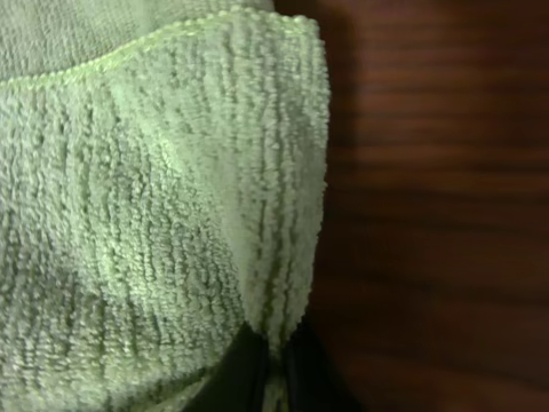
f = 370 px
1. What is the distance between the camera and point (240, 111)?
10.2 cm.
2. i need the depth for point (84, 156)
11.7 cm.
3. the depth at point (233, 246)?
10.2 cm.
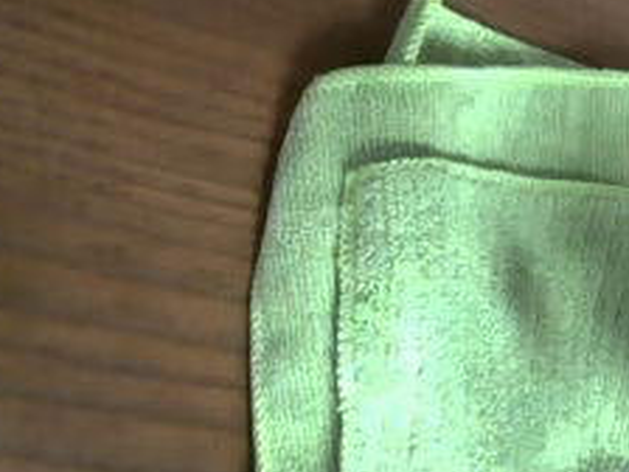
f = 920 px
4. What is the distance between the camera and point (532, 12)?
29.1 cm.
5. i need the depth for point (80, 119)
21.8 cm.
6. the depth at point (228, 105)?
23.7 cm.
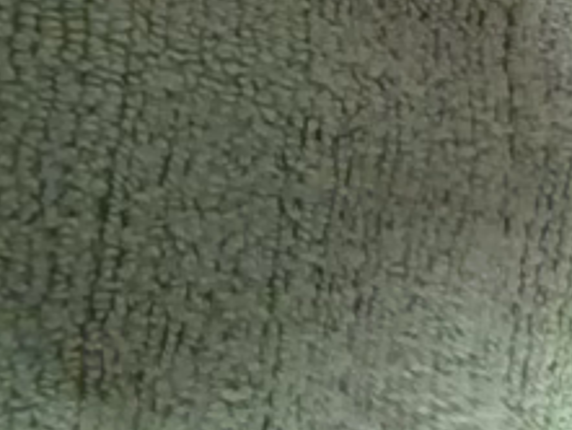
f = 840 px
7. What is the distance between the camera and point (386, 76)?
11.6 cm.
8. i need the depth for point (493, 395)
13.1 cm.
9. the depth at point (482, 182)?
12.6 cm.
